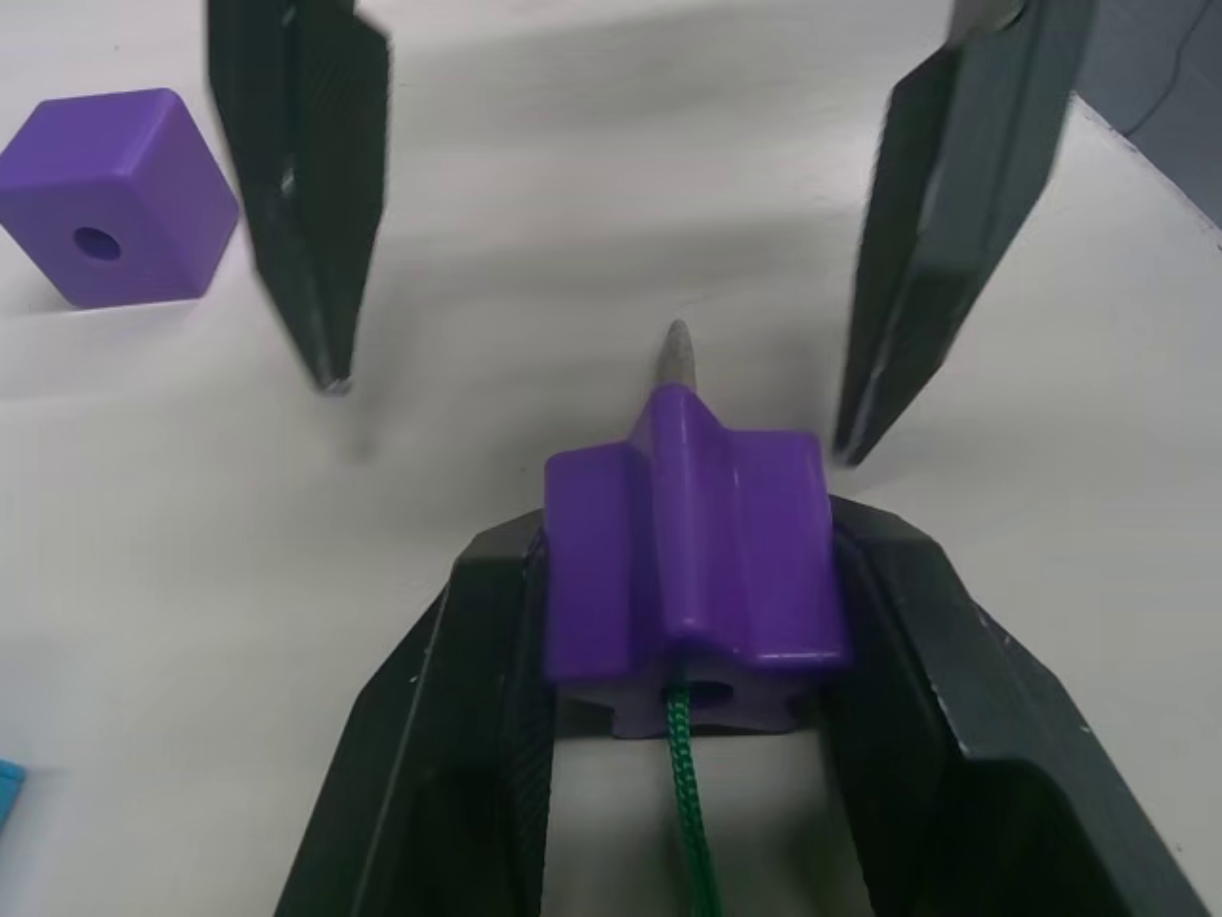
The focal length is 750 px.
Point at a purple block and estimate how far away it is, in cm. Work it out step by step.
Position in the image: (117, 199)
Edges: (108, 93), (127, 303)
Size in the image = sqrt((127 - 108)^2 + (303 - 93)^2) = 211 px
Physical size: about 3.8 cm
Depth = focal length * physical size / size in the image = 750 * 3.8 / 211 = 13.5 cm
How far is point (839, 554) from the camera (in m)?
0.077
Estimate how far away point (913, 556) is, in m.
0.072
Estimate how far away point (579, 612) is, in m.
0.076
